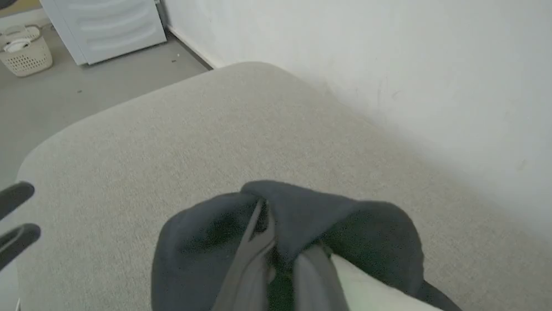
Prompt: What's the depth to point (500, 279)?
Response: Close to 0.232 m.

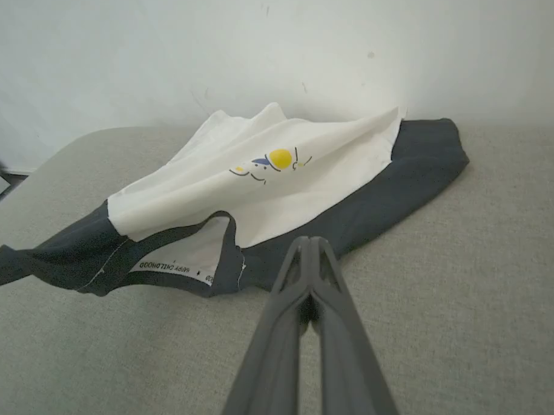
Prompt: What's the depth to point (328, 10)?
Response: Close to 0.414 m.

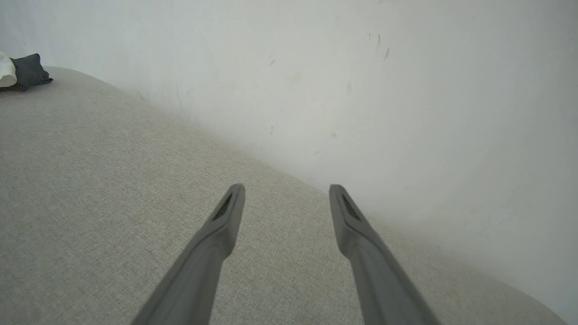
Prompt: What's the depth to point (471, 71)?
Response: Close to 0.275 m.

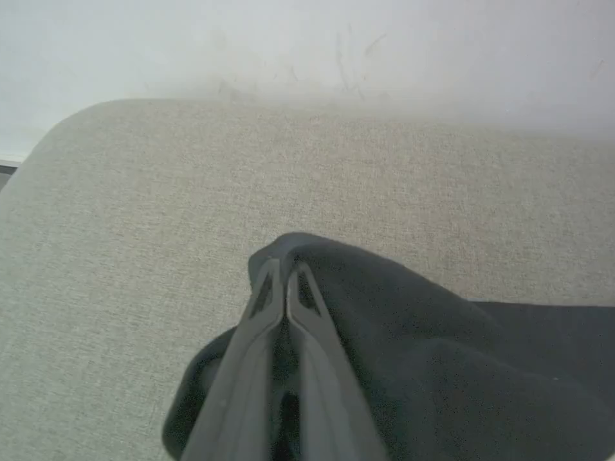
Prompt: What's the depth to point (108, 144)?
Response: Close to 0.291 m.

